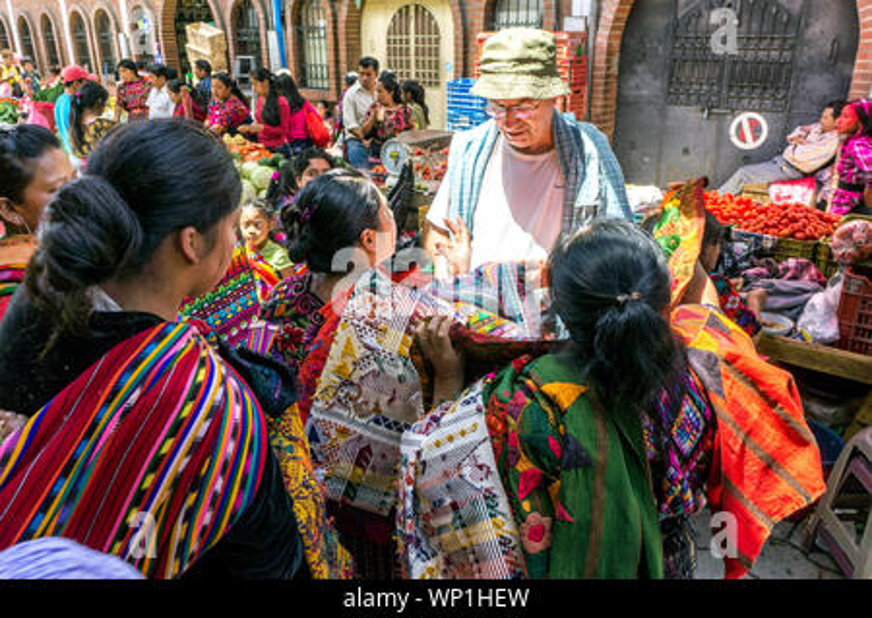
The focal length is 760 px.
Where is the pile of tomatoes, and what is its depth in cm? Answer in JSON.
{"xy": [772, 217], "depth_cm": 405.4}
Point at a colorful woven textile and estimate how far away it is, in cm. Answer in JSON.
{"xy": [750, 432], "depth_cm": 178.5}
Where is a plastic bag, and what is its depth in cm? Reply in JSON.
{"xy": [822, 314], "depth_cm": 315.9}
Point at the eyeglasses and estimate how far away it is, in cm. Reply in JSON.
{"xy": [514, 109], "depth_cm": 249.9}
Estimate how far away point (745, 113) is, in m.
5.90
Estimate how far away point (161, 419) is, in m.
1.40
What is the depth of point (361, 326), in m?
1.95
